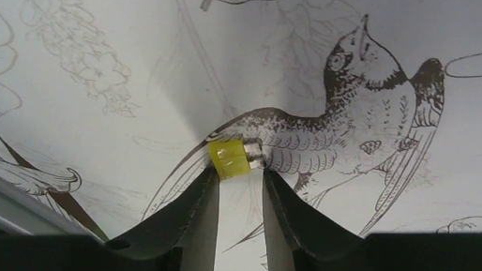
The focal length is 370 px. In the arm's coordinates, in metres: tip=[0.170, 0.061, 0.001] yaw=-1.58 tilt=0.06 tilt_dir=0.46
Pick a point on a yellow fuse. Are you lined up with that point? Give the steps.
Yellow fuse: at (228, 155)
Where the gripper would land: (228, 176)
Error right in the image ≈ 0.000 m
Error up in the image ≈ 0.015 m
Image right, in the arm's axes = (cos(yaw), sin(yaw)) = (cos(-1.58), sin(-1.58)) = (-0.009, -1.000)
Image up, in the arm's axes = (-sin(yaw), cos(yaw)) = (1.000, -0.009)
Move = error right × image right + error up × image up = 0.000 × (-0.009, -1.000) + 0.015 × (1.000, -0.009) = (0.015, 0.000) m
New position = tip + move = (0.170, 0.061) + (0.015, 0.000) = (0.185, 0.061) m
Length of the move = √(0.015² + 0.000²) = 0.015 m
Lined up (within 0.02 m)? 0.015 < 0.02, so yes
